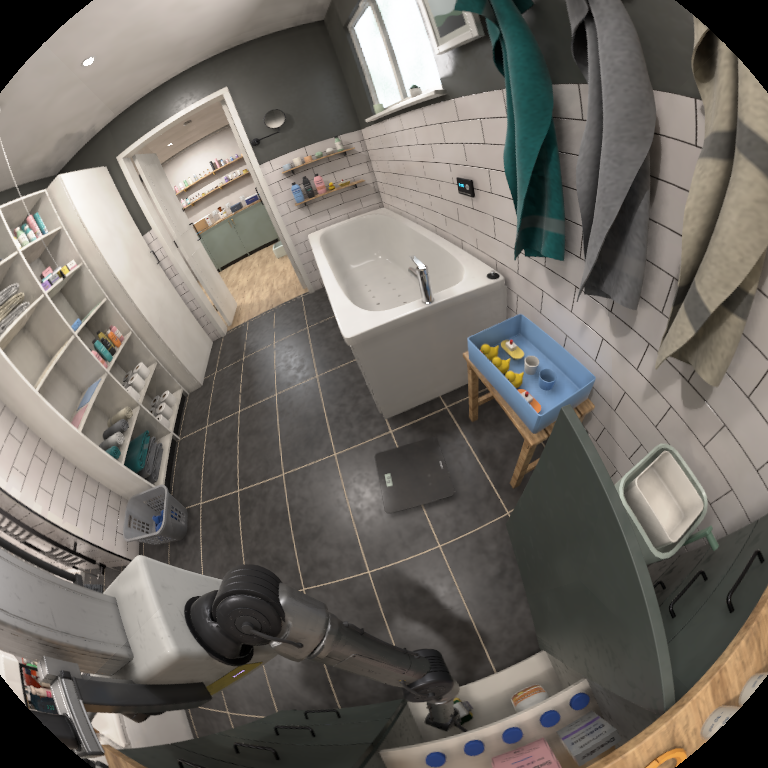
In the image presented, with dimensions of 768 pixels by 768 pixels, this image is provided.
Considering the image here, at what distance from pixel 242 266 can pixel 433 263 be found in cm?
379.0

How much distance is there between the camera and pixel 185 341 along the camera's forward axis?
2.051 m

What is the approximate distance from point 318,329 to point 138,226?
1918 mm

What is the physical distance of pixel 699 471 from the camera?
1.330 ft

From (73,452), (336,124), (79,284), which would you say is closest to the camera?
(73,452)

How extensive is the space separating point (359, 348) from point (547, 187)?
853 millimetres

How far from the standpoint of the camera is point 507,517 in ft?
3.253

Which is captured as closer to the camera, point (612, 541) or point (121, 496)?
point (612, 541)

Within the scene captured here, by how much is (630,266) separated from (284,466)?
1594 mm

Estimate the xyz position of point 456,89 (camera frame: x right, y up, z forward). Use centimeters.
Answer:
(26.7, 108.5, 64.9)

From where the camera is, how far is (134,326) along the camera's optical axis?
1556 mm

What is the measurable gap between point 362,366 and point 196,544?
1339mm

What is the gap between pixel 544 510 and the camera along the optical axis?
0.504m

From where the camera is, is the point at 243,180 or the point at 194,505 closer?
the point at 194,505

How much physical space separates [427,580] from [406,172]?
2119 millimetres

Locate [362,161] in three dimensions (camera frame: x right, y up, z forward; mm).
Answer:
(-178, 1844, 1912)

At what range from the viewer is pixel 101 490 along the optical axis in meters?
1.120

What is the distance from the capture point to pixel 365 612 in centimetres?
87.2

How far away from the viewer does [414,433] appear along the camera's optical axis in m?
1.364

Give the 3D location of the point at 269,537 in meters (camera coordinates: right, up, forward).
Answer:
(-0.539, -0.723, 1.164)

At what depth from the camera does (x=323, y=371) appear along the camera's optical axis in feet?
5.972

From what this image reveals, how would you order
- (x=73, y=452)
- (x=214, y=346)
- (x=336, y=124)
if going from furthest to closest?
(x=214, y=346)
(x=336, y=124)
(x=73, y=452)

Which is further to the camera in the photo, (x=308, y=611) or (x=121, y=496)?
(x=121, y=496)
